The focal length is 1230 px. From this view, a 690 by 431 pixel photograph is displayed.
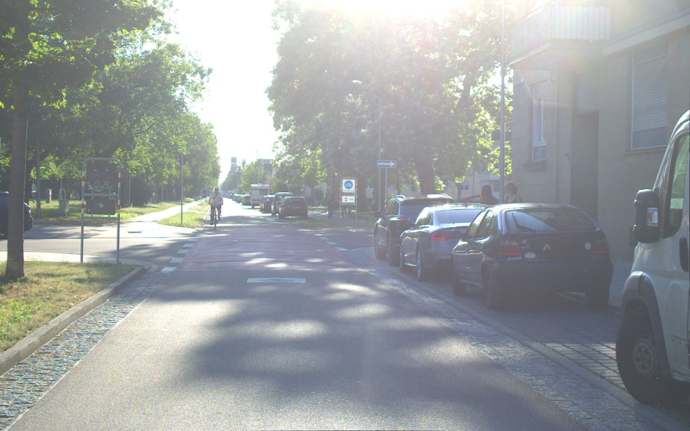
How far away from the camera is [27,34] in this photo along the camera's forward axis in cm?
1760

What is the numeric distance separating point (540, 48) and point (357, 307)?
558 inches

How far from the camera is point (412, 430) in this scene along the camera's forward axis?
26.1 feet

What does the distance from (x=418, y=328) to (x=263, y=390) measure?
16.2 feet

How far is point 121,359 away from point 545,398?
12.8 ft

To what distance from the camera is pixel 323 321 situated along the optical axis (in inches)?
566

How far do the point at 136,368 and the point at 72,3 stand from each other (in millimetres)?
8842

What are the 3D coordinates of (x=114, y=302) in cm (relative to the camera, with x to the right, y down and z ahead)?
(-314, 125, 1698)

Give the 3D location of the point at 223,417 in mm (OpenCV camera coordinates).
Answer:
(-795, 1372, 8225)

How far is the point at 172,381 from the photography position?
32.0 ft

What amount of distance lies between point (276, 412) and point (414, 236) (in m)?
15.7

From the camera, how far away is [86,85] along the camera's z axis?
56.5 feet

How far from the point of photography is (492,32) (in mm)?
54832

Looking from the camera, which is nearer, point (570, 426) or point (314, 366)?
point (570, 426)

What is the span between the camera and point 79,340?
493 inches

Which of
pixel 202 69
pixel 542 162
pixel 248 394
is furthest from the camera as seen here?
pixel 202 69

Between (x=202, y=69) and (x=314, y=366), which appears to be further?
(x=202, y=69)

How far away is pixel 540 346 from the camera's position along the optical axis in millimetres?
12517

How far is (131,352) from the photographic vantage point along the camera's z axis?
1153 centimetres

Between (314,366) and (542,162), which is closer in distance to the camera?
(314,366)

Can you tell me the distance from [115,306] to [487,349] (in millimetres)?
5921

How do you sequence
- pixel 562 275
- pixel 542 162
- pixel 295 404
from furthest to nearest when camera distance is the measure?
pixel 542 162 → pixel 562 275 → pixel 295 404

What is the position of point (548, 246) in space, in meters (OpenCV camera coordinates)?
(2.63, 0.44, 15.70)
